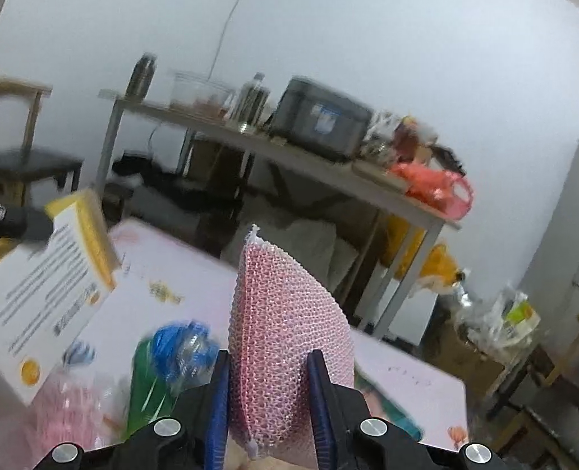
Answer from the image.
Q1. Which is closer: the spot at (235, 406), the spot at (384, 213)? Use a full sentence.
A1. Of the spot at (235, 406) and the spot at (384, 213), the shallower in depth is the spot at (235, 406).

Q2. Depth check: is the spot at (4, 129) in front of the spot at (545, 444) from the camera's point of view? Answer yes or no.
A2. No

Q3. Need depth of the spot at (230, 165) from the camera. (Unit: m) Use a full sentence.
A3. The estimated depth of the spot at (230, 165) from the camera is 1.93m.

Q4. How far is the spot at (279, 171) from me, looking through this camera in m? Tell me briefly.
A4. The camera is separated from the spot at (279, 171) by 1.89m.

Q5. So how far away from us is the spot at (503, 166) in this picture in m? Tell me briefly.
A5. The depth of the spot at (503, 166) is 1.80m.

